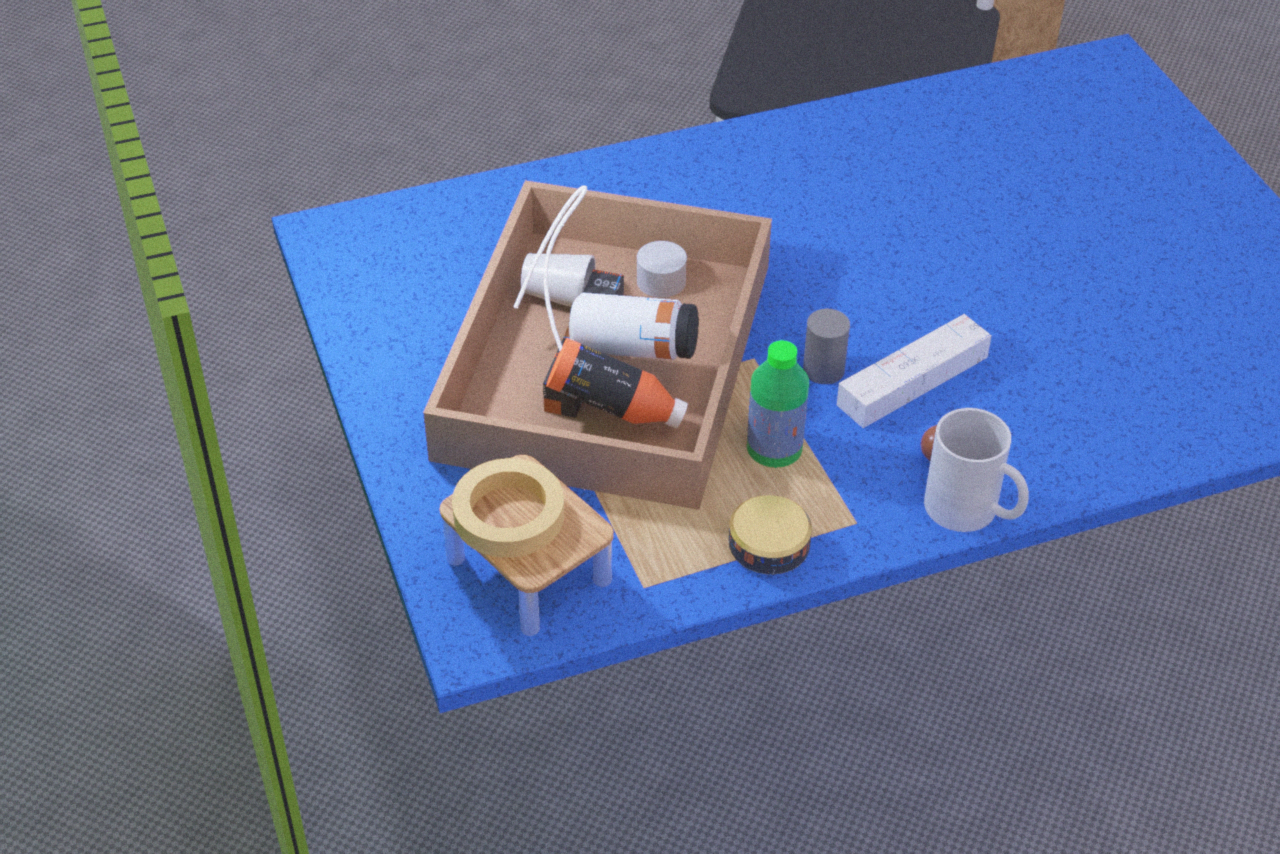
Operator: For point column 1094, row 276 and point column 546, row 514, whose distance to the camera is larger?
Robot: Point column 1094, row 276.
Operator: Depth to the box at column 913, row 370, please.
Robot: 213 centimetres.
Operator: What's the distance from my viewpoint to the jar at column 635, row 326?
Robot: 206 centimetres.
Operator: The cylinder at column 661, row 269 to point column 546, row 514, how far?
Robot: 45 centimetres.
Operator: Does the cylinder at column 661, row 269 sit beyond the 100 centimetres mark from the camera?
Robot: Yep.
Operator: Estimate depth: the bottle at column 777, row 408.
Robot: 201 centimetres.
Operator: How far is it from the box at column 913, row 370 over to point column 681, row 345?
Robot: 27 centimetres.
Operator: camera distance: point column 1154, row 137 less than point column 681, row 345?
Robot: Nope.
